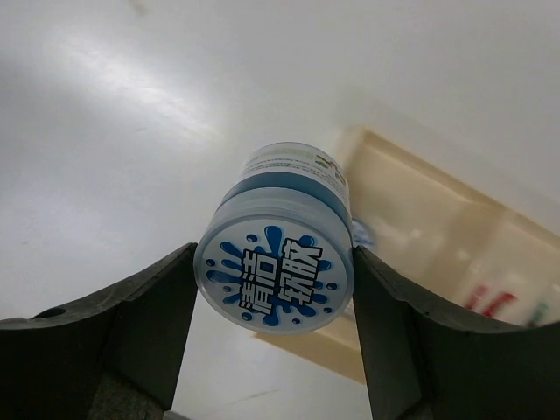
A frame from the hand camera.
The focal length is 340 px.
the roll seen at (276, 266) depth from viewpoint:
0.12 meters
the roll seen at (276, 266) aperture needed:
0.06 meters
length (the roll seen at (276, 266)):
0.08 meters
